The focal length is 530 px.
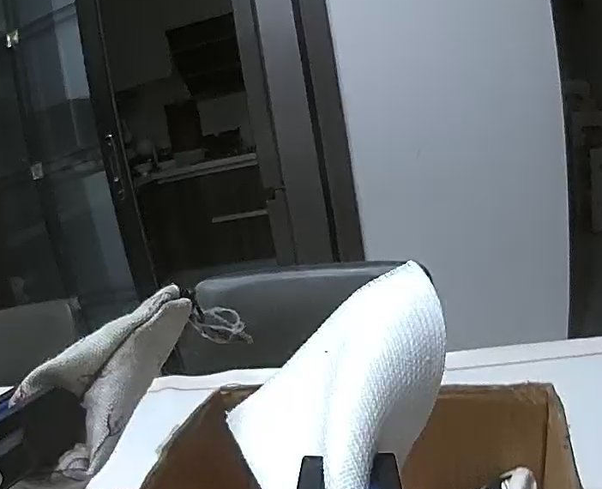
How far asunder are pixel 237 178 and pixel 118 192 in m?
1.847

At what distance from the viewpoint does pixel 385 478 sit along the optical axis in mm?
107

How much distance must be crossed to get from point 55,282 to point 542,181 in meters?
1.672

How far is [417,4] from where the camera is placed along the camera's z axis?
49.30 inches

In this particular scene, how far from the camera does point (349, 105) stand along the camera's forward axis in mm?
1364

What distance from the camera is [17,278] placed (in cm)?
186.0

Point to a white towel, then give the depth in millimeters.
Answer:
(372, 376), 133 millimeters

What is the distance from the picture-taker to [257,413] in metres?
0.146

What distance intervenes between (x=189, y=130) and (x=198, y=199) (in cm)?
60.8

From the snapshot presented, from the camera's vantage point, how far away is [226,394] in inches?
13.97

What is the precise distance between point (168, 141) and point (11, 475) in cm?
394.5

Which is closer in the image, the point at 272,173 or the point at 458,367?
the point at 458,367

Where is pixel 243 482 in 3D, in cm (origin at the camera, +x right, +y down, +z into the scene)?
(-4.6, 17.8, 37.0)

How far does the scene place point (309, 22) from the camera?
4.354ft

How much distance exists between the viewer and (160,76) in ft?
11.599

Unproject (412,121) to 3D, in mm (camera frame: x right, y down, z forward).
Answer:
(286, -328, 1344)

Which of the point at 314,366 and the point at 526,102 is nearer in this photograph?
the point at 314,366

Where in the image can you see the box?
(561, 479)

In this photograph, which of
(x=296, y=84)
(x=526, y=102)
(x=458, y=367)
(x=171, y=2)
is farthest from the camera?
(x=171, y=2)
